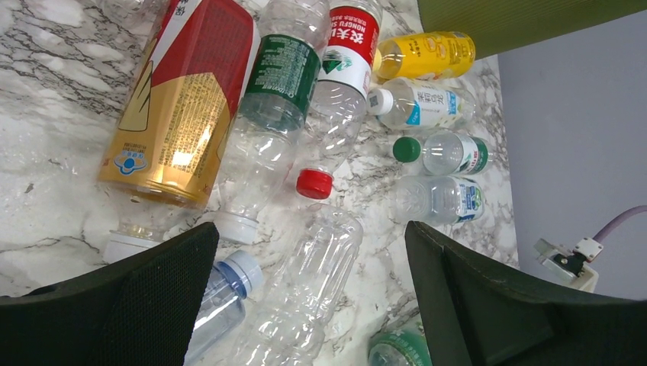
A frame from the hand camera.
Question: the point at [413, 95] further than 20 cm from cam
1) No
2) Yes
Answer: 2

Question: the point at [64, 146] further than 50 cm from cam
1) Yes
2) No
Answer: 2

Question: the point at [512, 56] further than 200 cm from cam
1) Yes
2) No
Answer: 2

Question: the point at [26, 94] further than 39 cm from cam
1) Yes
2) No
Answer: 2

